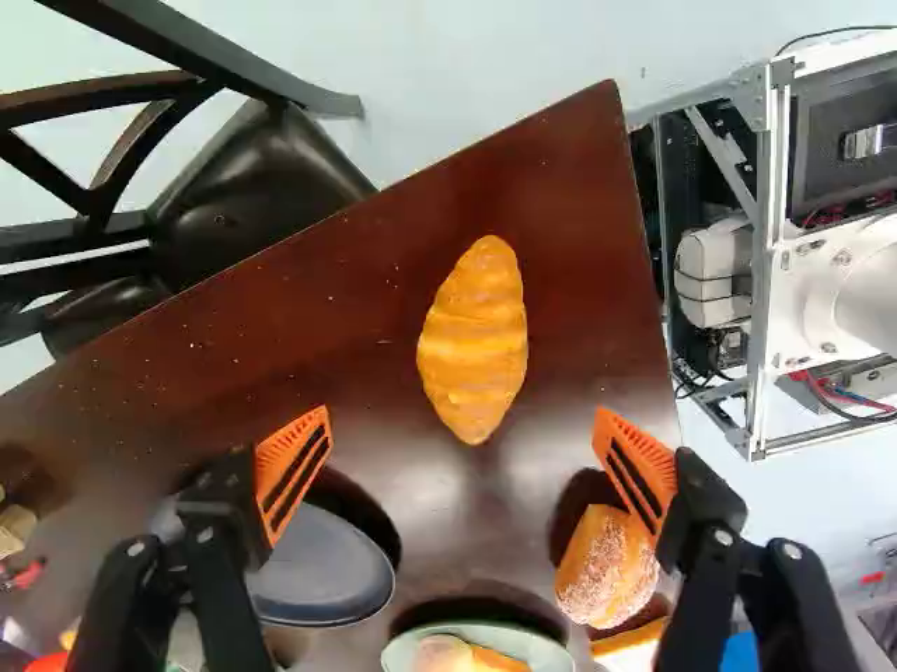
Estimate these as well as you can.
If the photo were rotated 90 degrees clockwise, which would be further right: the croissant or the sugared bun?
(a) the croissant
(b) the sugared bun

(a) the croissant

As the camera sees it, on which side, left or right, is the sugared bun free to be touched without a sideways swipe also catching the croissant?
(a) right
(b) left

(a) right

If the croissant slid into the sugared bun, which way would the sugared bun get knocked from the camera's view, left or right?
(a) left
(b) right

(b) right

